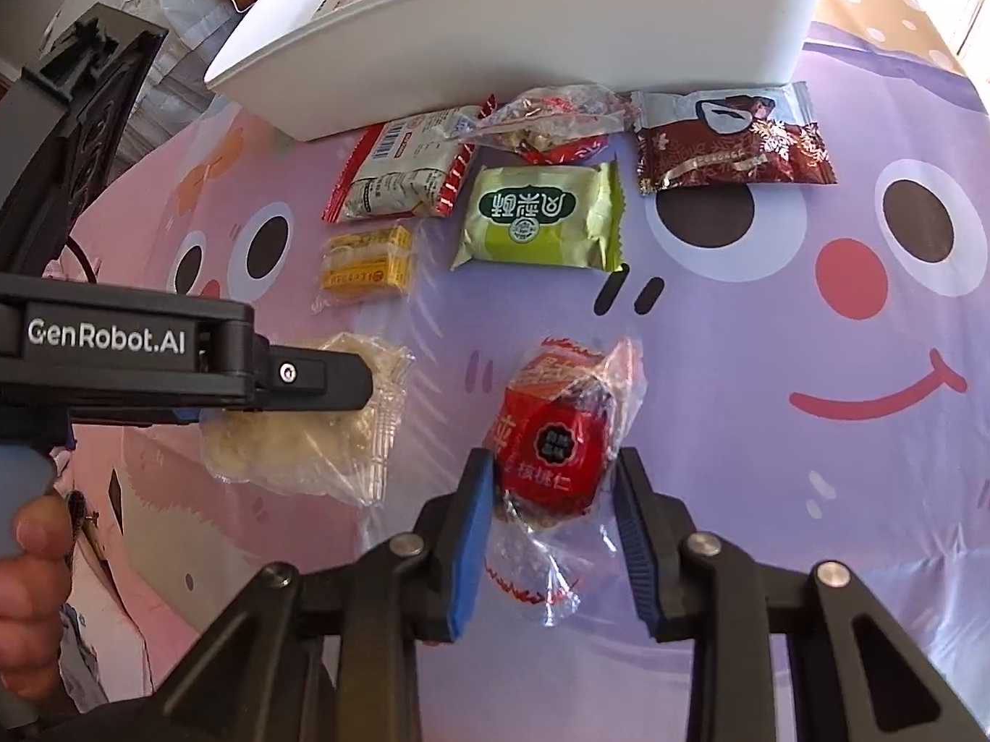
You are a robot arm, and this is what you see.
Quick question, how long is the green packet?
(a) 0.031 m
(b) 0.016 m
(c) 0.008 m
(d) 0.061 m
Answer: d
Give the depth of the green packet relative to the camera.
(a) 0.325 m
(b) 0.163 m
Answer: b
How far into the scene is the white bin, counting from the camera?
(a) 0.203 m
(b) 0.116 m
Answer: b
